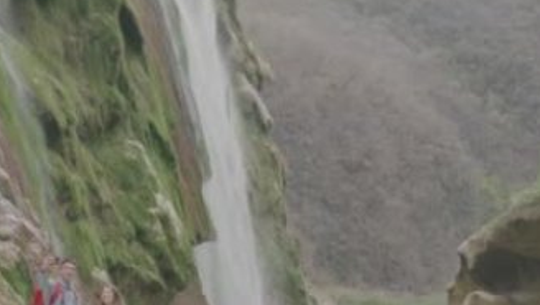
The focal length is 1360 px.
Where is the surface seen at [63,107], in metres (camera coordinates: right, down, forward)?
(-4.89, -1.05, 32.03)

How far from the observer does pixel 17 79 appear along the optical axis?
29900 mm

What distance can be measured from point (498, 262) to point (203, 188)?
34.4ft

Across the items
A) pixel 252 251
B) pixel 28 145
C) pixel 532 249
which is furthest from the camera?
pixel 252 251

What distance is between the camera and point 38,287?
46.6 ft

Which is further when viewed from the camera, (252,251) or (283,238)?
(283,238)

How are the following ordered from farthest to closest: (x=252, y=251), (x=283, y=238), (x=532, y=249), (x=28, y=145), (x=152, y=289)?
1. (x=283, y=238)
2. (x=252, y=251)
3. (x=532, y=249)
4. (x=152, y=289)
5. (x=28, y=145)

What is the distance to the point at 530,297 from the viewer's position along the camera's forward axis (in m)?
45.9

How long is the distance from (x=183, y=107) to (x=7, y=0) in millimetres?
12970

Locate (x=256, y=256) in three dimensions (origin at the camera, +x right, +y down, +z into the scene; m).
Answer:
(-0.59, 4.40, 57.48)

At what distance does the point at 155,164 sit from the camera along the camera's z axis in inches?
1491

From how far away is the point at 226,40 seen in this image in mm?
63584

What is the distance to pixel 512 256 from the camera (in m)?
45.9

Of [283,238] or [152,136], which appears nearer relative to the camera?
[152,136]

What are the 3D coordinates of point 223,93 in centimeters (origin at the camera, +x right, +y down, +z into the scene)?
(-191, -241, 5532)

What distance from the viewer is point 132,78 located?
39.1 m

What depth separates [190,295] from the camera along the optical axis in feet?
128

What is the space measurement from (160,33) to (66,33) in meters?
9.56

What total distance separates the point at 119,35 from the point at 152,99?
3.95 m

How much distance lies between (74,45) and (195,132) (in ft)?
34.9

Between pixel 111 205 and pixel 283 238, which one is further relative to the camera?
pixel 283 238

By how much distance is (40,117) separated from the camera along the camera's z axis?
1185 inches

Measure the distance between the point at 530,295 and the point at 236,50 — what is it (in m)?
24.0
